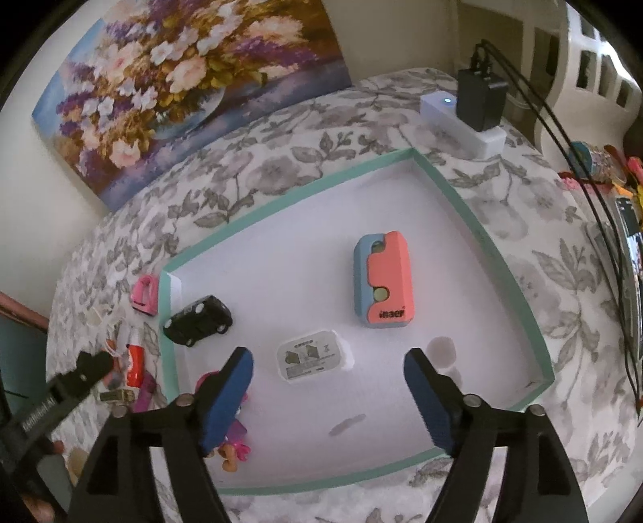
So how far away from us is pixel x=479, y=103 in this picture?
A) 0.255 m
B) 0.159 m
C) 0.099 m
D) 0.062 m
B) 0.159 m
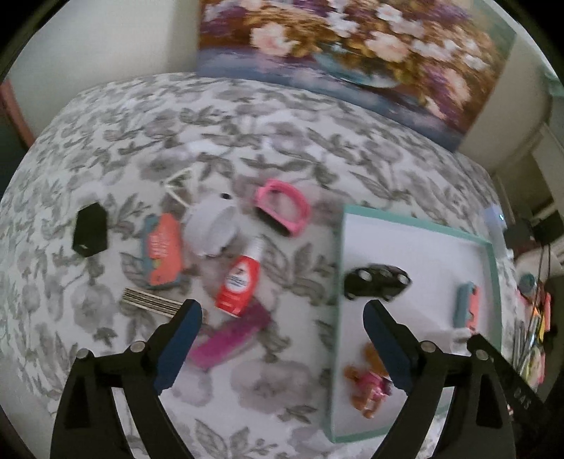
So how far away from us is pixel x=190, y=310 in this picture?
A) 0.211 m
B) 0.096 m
B) 0.096 m
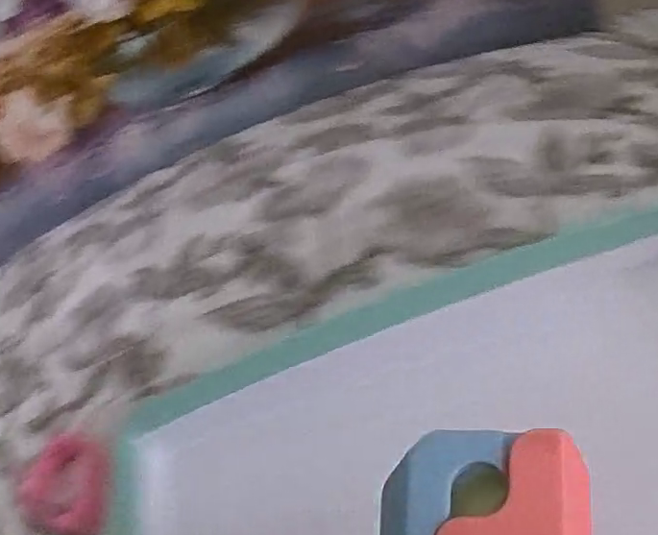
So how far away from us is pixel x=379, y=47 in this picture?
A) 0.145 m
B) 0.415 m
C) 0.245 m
B) 0.415 m
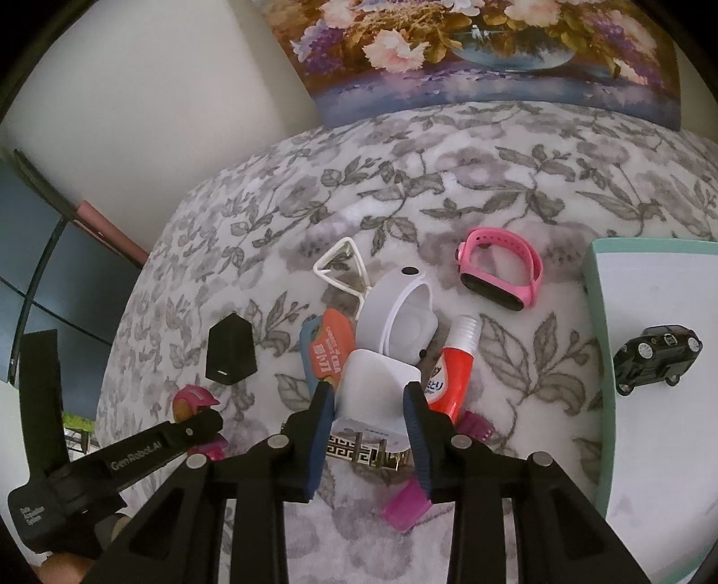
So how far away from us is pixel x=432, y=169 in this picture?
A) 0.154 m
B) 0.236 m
B) 0.236 m
